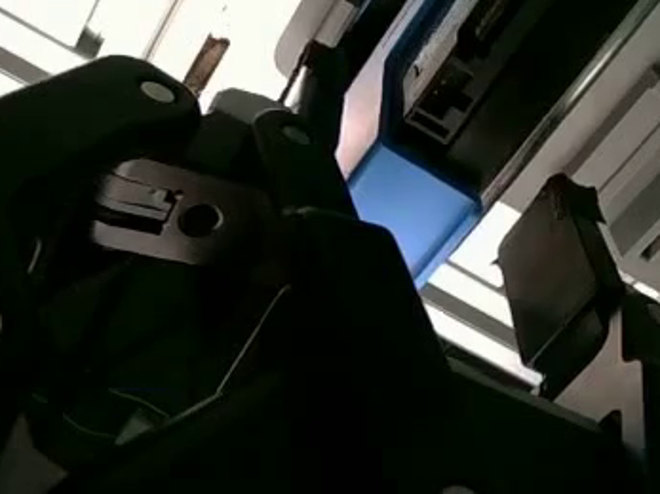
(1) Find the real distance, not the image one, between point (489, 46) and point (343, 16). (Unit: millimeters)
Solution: 140 mm
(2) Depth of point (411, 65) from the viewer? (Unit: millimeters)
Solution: 135 mm
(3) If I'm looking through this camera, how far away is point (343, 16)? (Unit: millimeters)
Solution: 244 mm
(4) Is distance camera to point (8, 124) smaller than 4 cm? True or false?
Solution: False
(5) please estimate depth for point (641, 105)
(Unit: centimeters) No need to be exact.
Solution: 26 cm
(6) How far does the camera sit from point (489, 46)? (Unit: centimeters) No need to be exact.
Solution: 11 cm
